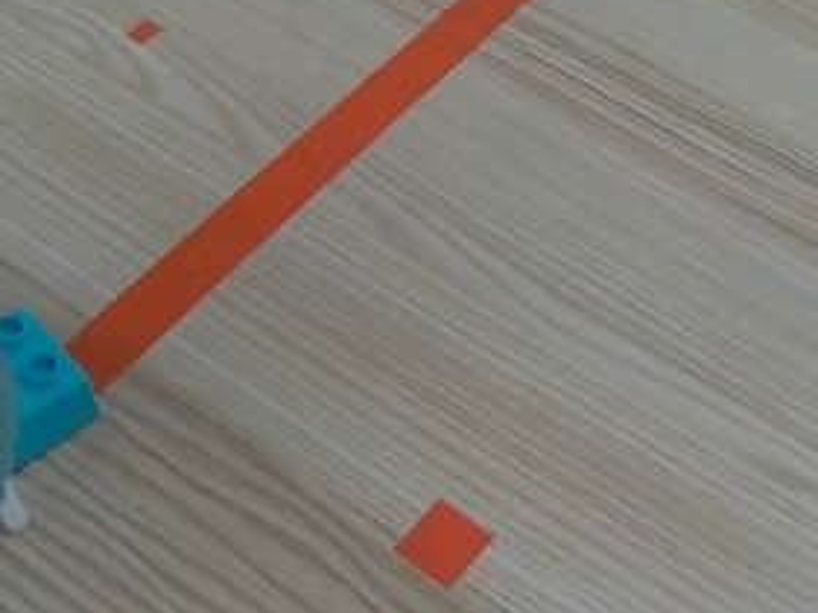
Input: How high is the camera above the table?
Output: It's 0.297 m up.
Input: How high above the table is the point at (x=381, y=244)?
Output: Its height is 0.000 m.
